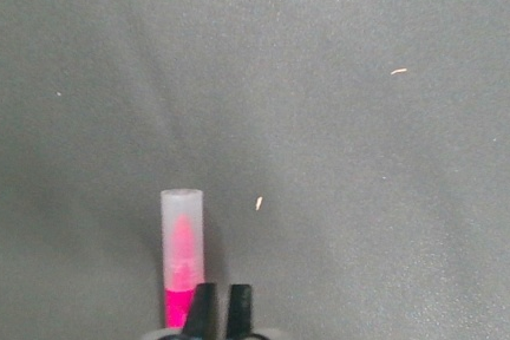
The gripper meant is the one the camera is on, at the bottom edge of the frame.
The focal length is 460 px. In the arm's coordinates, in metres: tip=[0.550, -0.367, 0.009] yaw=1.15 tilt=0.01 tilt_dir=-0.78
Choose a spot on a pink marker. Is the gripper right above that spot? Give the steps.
Pink marker: at (180, 242)
Where the gripper would land: (228, 310)
Gap right in the picture ≈ -0.017 m
Gap up in the picture ≈ 0.028 m
Picture right, in the arm's axes = (cos(yaw), sin(yaw)) = (cos(1.15), sin(1.15)) = (0.408, 0.913)
Picture up, in the arm's axes = (-sin(yaw), cos(yaw)) = (-0.913, 0.408)
Move = gap right × picture right + gap up × picture up = -0.017 × (0.408, 0.913) + 0.028 × (-0.913, 0.408) = (-0.033, -0.004) m
Goal = tip + move = (0.550, -0.367) + (-0.033, -0.004) = (0.517, -0.371) m
Length of the move = √((-0.033)² + (-0.004)²) = 0.033 m
Lined up (within 0.02 m)? 0.033 ≥ 0.02, so no
